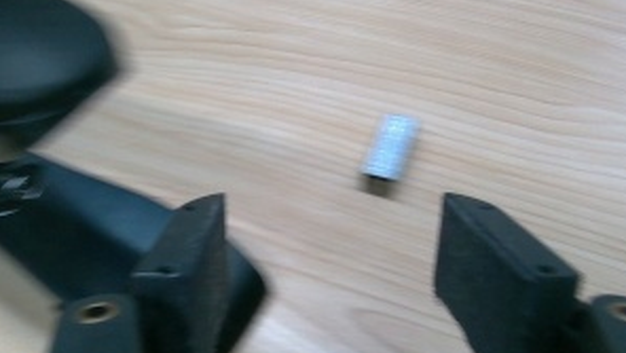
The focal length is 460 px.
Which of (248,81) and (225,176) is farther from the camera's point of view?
(248,81)

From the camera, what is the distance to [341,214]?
175 millimetres

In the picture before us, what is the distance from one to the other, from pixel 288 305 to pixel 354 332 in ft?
0.077

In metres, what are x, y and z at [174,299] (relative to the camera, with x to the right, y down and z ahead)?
(-0.021, 0.018, 0.067)

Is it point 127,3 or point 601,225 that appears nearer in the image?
point 601,225

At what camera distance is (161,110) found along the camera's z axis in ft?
0.730

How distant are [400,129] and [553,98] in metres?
0.075

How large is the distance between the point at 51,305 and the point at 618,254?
0.196 meters

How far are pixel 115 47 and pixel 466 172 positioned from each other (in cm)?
14.2

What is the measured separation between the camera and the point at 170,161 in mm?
199

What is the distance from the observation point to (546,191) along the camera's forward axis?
0.578 ft

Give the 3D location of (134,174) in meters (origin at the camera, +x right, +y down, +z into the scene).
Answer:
(-0.077, -0.001, 0.196)

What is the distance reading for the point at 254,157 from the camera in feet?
0.649

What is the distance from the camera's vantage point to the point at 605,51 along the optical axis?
22.8 cm

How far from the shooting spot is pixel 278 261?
0.536 feet

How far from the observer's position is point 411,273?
0.515 feet

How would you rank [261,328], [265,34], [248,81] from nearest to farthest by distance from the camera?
[261,328]
[248,81]
[265,34]

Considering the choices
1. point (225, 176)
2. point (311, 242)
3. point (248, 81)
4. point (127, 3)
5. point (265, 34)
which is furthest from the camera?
point (127, 3)

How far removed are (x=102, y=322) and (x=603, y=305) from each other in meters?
0.072

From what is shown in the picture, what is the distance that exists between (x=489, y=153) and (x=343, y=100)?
0.069m

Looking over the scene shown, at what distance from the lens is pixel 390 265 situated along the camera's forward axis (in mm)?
159

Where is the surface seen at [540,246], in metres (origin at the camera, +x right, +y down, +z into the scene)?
(0.038, 0.012, 0.077)

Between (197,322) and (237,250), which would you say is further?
(237,250)
